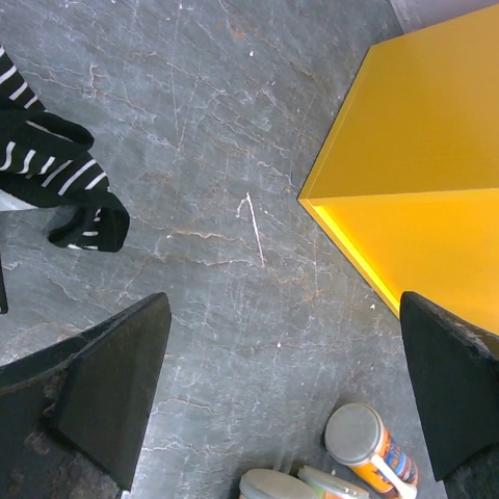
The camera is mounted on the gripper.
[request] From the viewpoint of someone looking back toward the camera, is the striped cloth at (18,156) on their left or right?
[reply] right
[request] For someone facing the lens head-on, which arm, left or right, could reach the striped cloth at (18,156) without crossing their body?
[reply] right
